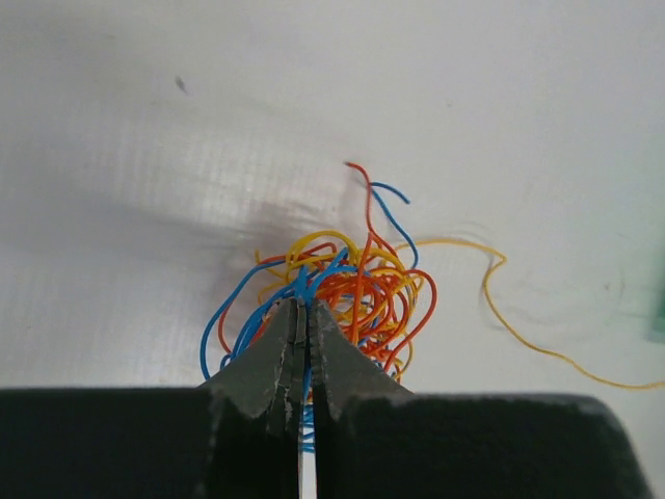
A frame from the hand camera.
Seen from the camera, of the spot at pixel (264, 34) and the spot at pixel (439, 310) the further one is the spot at pixel (439, 310).
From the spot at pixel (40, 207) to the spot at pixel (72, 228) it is 14 millimeters.
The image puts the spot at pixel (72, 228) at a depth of 179 millimeters.
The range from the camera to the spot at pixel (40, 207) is 173 millimeters.
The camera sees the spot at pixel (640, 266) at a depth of 335 millimeters.
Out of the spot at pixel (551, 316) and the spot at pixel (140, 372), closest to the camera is the spot at pixel (140, 372).
